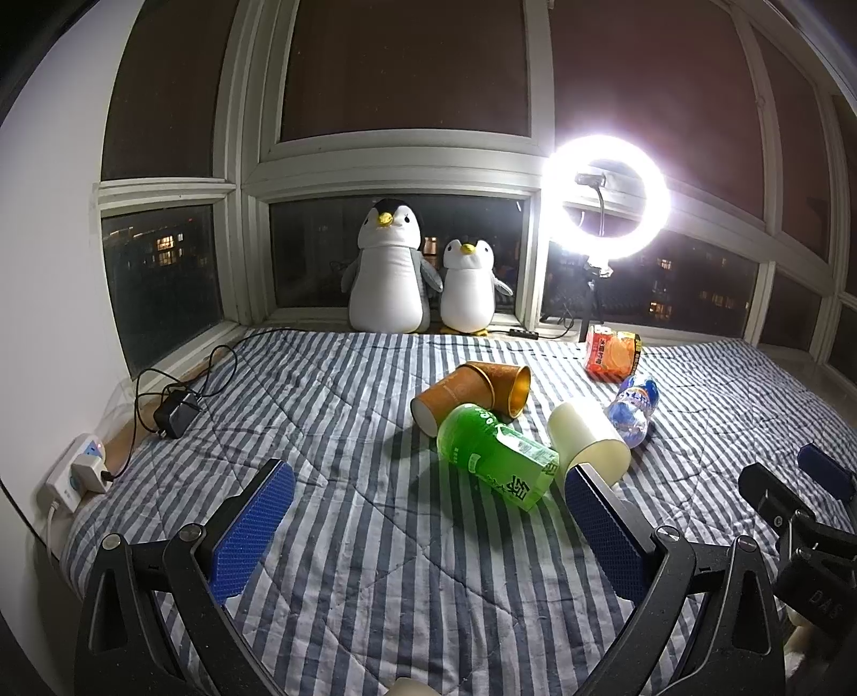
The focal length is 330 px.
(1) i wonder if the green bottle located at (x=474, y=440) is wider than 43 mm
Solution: Yep
